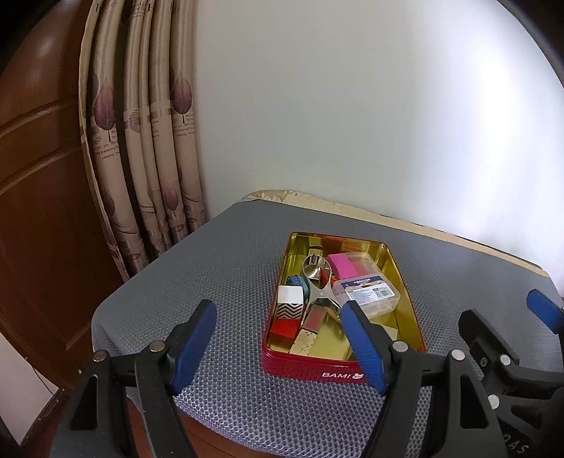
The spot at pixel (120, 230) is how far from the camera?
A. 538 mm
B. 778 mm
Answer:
A.
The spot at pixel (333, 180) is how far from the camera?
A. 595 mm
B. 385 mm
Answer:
A.
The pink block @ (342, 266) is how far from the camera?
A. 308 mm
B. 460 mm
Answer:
A.
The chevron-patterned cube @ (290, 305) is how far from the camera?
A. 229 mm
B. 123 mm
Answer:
A.
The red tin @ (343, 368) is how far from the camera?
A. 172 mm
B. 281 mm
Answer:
A.
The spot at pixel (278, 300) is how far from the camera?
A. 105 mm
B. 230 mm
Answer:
B.
